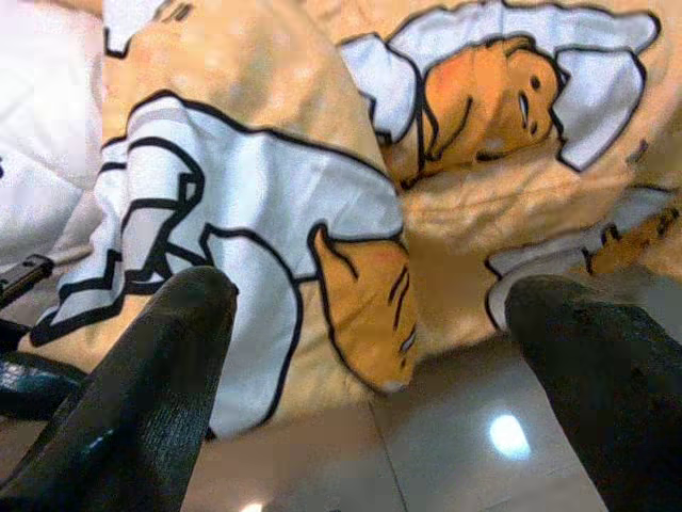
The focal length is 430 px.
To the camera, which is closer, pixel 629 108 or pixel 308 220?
pixel 308 220

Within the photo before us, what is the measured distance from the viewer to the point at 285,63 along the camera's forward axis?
0.28 metres

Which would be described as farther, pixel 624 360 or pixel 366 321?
pixel 366 321

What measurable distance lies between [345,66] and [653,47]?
272 millimetres

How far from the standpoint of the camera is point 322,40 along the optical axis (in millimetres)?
304

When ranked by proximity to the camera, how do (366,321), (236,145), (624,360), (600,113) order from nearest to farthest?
1. (624,360)
2. (236,145)
3. (366,321)
4. (600,113)

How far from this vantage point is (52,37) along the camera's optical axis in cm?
39.1

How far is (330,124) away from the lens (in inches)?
11.45

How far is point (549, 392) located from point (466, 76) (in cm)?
31.2

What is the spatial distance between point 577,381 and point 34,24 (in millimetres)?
521

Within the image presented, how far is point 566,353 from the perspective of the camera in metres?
0.08

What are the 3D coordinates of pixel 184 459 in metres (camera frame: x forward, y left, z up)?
(0.074, 0.027, -0.034)

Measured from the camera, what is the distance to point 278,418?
273 mm

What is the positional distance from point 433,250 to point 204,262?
0.752 feet

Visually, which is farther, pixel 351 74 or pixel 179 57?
pixel 351 74

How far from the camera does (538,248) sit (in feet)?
1.42

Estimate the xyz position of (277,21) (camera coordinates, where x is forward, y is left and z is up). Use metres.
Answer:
(0.291, 0.042, 0.158)

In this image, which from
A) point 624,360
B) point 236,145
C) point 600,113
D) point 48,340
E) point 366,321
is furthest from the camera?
point 600,113

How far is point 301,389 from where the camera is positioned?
28.2 centimetres

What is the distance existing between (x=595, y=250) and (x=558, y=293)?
48.2 cm

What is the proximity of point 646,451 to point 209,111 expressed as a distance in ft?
0.81

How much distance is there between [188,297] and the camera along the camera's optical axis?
0.09 meters

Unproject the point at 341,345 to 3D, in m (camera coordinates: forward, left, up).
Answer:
(0.300, -0.001, -0.061)
